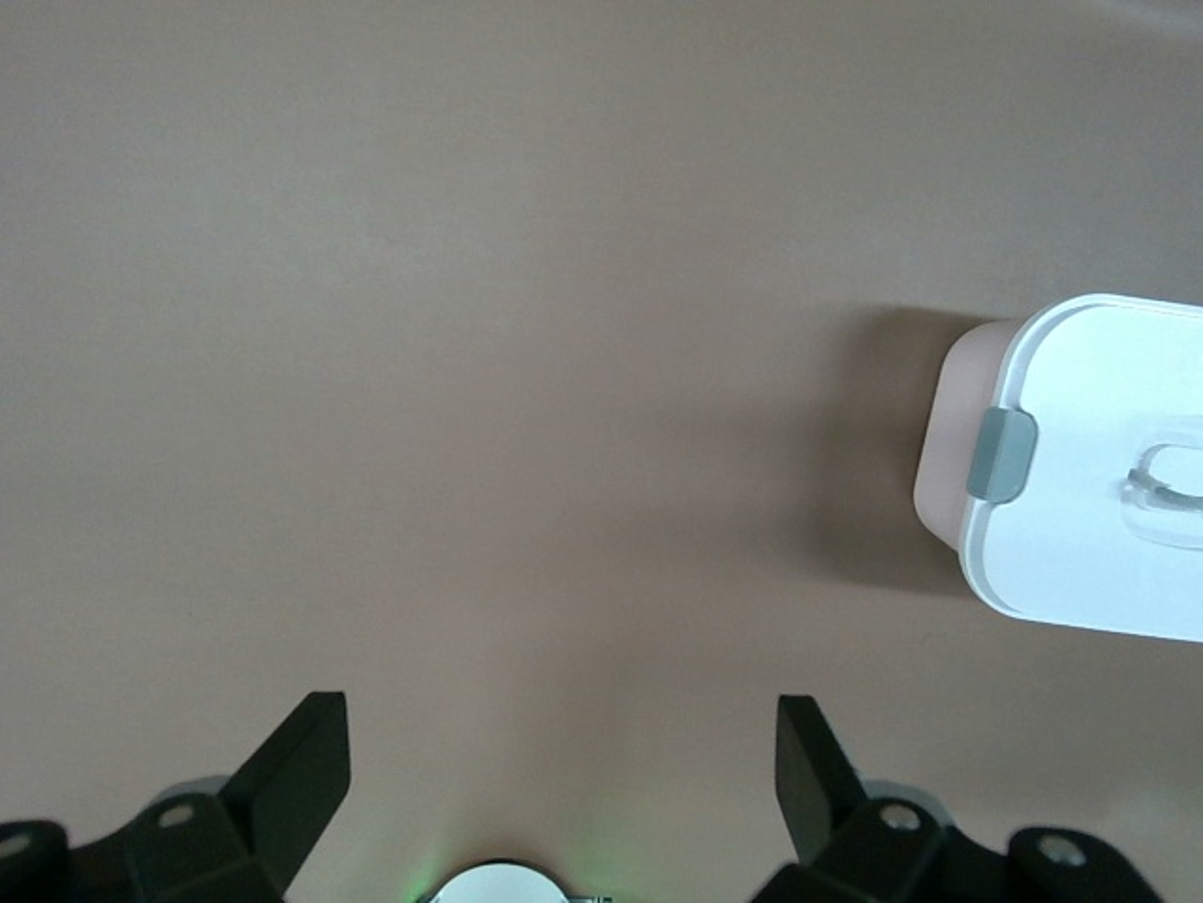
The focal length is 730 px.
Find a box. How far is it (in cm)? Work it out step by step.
Location: (1091, 473)
Opposite edges: (1058, 305), (1058, 623)
Size in pixels = 623 - 305 = 318 px
Actual size ≈ 23.2 cm
Depth = focal length × actual size / size in pixels = 730 × 23.2 / 318 = 53.3 cm
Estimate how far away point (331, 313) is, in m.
0.608
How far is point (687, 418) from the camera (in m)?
0.644
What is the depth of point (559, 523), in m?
0.656
